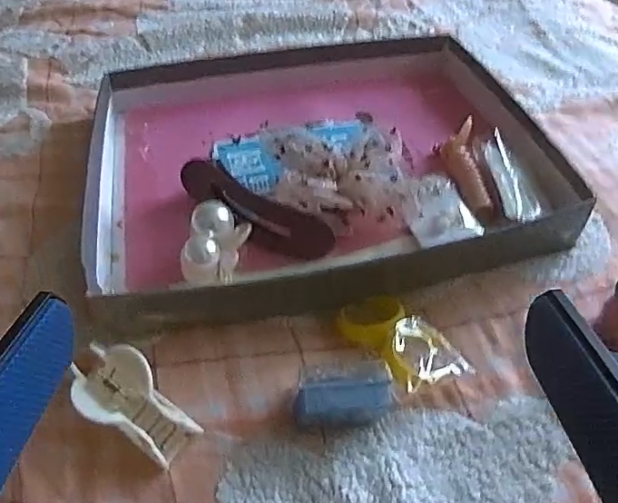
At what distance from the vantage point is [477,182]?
1.167 ft

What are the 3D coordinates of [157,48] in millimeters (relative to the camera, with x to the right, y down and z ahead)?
(-144, -188, 487)

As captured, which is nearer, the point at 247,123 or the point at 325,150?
the point at 325,150

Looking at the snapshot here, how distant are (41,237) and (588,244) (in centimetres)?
36.0

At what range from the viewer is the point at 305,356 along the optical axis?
0.960ft

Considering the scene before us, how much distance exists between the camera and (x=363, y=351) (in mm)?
296

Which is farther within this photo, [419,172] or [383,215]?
[419,172]

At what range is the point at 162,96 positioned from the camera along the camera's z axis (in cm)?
42.7

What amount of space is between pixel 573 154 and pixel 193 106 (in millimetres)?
309

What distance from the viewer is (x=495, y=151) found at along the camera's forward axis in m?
0.372

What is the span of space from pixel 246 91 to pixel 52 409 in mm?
294

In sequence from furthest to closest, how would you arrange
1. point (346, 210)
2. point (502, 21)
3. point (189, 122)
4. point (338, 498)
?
point (502, 21) > point (189, 122) > point (346, 210) > point (338, 498)

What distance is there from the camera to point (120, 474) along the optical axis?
24.4cm

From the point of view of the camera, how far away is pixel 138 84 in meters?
0.418

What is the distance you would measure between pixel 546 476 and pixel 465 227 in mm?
156

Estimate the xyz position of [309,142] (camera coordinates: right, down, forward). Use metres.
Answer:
(0.001, -0.071, 0.356)

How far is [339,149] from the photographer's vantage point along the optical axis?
1.180 feet

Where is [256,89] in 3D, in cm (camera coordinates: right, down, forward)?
(-4.3, -13.2, 44.3)

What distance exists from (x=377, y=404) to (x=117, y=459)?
127 millimetres

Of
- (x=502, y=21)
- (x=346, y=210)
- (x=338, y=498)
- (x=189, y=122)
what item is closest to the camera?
(x=338, y=498)

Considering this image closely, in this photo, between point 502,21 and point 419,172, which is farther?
point 502,21

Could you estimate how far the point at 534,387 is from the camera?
0.283m

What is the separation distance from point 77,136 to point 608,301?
0.391 m
